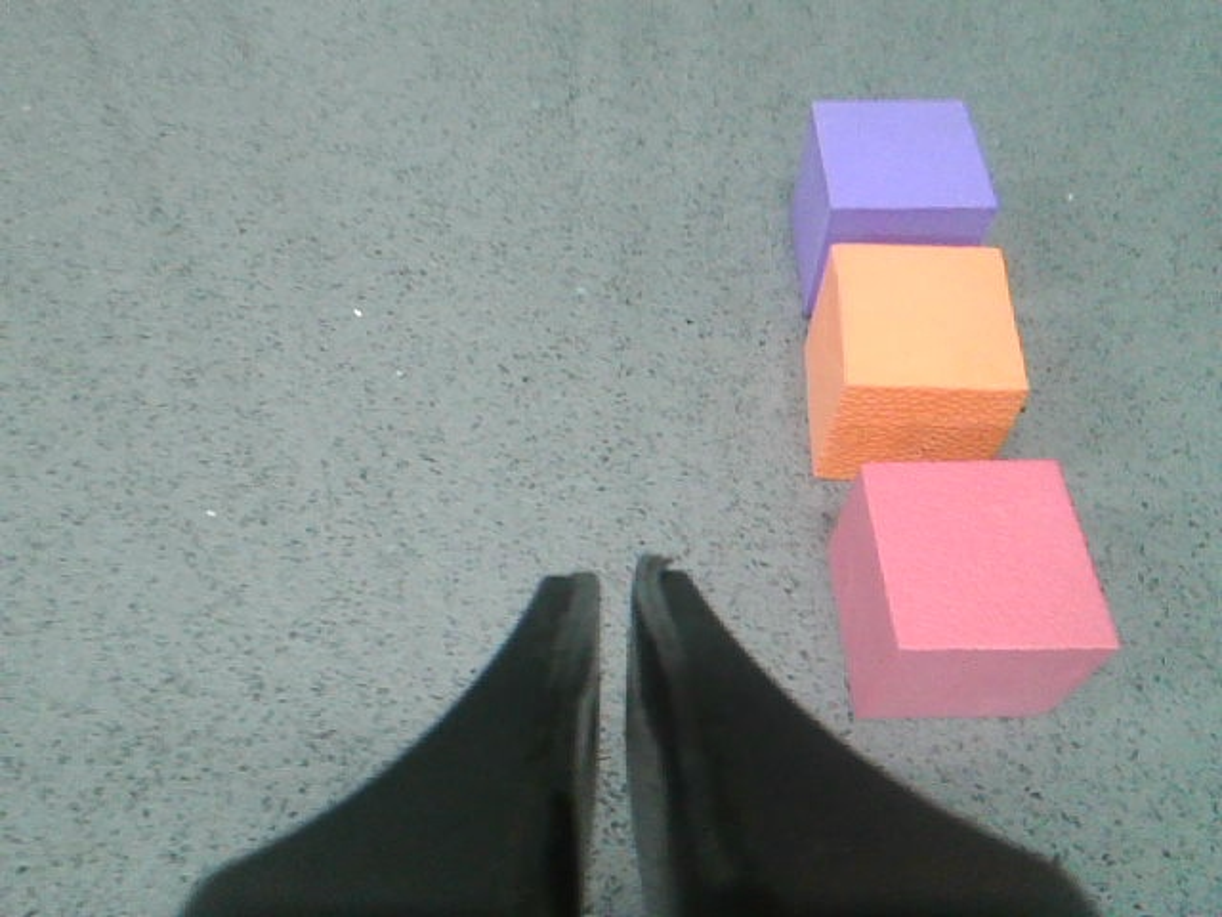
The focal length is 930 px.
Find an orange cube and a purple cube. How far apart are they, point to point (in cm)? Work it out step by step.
Orange cube: at (913, 348), depth ~ 30.8 cm
Purple cube: at (892, 170), depth ~ 35.8 cm
Gap across the image ~ 7.2 cm
Depth gap = 35.8 - 30.8 = 5.0 cm
Straight-line distance = sqrt(gap across the image**2 + depth gap**2) = sqrt(7.2**2 + 5.0**2) = 8.8 cm
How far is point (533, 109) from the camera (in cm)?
47.4
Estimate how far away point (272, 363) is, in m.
0.383
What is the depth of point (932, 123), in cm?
37.3
